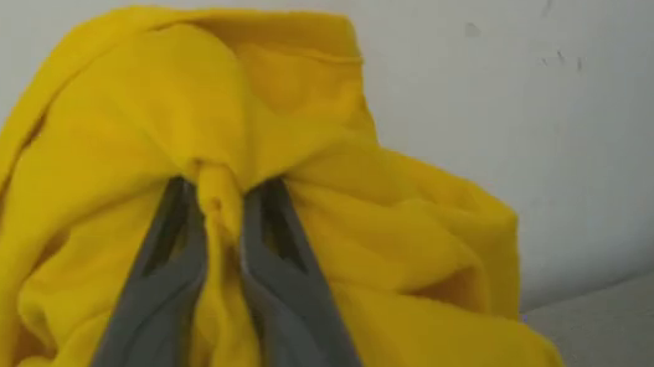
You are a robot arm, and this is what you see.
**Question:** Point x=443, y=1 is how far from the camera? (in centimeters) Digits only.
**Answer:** 43.5

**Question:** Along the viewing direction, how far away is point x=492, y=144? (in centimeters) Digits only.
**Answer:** 53.0

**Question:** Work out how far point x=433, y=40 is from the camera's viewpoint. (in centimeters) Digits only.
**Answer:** 45.4

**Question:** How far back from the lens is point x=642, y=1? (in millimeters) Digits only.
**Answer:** 465

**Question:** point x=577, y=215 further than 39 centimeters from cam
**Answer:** Yes

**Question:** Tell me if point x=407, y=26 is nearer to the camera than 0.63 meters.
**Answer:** Yes

